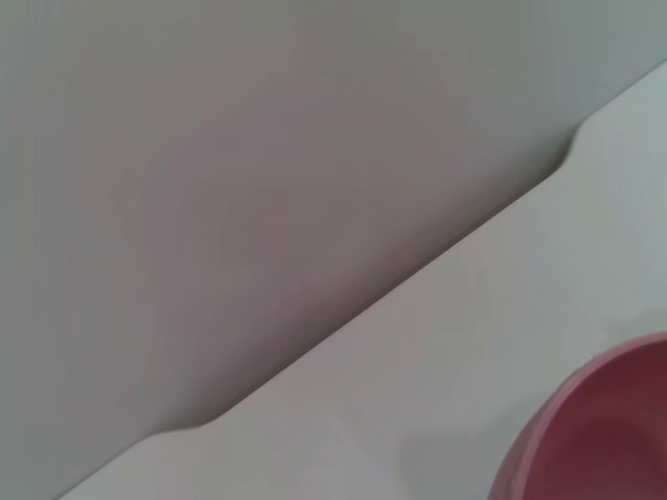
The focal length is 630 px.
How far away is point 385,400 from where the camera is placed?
0.401 m

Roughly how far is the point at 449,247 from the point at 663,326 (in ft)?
0.546

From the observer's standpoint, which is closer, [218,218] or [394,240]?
[218,218]

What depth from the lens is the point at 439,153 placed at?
0.434 meters

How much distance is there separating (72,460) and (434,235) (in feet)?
0.966

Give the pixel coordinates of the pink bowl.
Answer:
(595, 426)

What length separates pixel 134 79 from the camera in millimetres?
289

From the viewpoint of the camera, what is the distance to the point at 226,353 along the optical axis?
0.435 meters

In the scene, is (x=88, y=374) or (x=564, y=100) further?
(x=564, y=100)

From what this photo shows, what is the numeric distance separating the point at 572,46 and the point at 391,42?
0.531 ft

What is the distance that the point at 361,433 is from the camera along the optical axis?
392mm

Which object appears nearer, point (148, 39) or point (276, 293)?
point (148, 39)

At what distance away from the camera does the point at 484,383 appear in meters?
0.387

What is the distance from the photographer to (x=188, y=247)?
14.25 inches

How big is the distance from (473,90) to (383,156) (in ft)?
0.253

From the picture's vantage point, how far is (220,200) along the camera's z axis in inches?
13.98

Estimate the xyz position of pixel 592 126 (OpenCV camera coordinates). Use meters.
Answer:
(0.205, -0.098, 0.495)

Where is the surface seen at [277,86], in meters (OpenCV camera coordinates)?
(-0.025, -0.087, 0.332)
